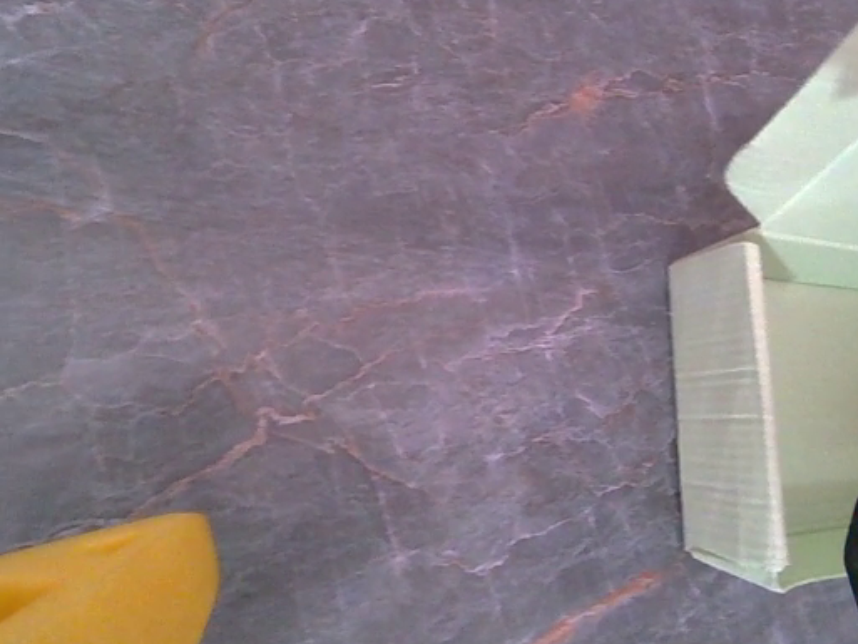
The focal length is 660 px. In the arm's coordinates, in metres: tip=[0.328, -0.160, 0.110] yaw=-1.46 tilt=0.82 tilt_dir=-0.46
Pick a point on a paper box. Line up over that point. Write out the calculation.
Paper box: pixel (838, 327)
Spot straight below the gripper: (351, 483)
Error right in the image ≈ 0.203 m
Error up in the image ≈ 0.055 m
Image right, in the arm's axes = (cos(yaw), sin(yaw)) = (cos(-1.46), sin(-1.46)) = (0.111, -0.994)
Image up, in the arm's axes = (-sin(yaw), cos(yaw)) = (0.994, 0.111)
Move = error right × image right + error up × image up = 0.203 × (0.111, -0.994) + 0.055 × (0.994, 0.111) = (0.077, -0.196) m
Goal = tip + move = (0.328, -0.160) + (0.077, -0.196) = (0.405, -0.356) m
Length of the move = √(0.077² + (-0.196)²) = 0.211 m
Already lined up (within 0.02 m)? 0.211 ≥ 0.02, so no
